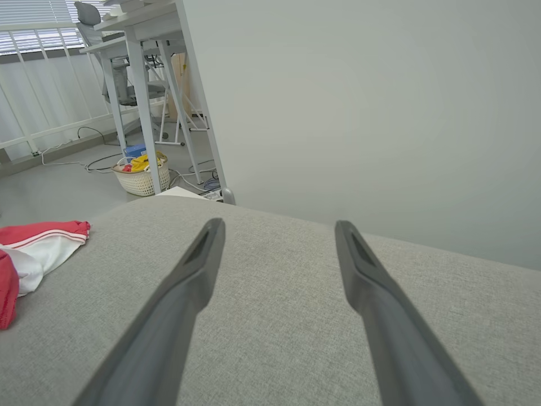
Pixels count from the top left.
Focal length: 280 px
Input: Please report the distance between the lens and the basket at <141, 175>. I need it in m.
Output: 1.40 m
Input: So how far away from us is the spot at <180, 160> in this picture, in m?
Output: 1.93 m
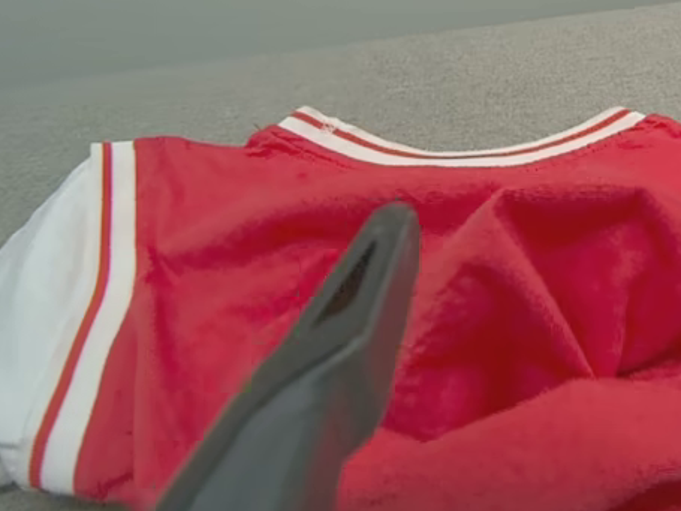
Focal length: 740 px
Input: Please report the distance between the lens and the spot at <240, 252>. I need it in m.
Output: 0.28 m
Input: So how far away from us is the crumpled red hem at <570, 465> in this picture, in m?
Output: 0.14 m
